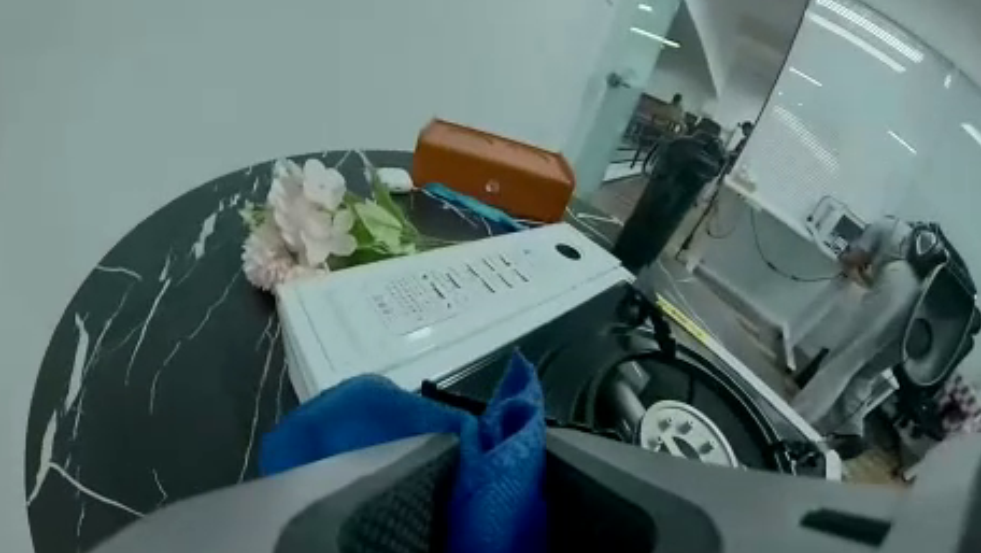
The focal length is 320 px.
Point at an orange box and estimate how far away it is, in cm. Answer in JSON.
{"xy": [508, 175], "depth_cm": 47.0}
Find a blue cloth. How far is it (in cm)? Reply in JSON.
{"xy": [493, 515], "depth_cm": 8.2}
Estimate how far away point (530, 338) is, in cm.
17.6
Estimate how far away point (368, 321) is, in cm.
15.4
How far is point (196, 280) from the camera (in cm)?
23.2
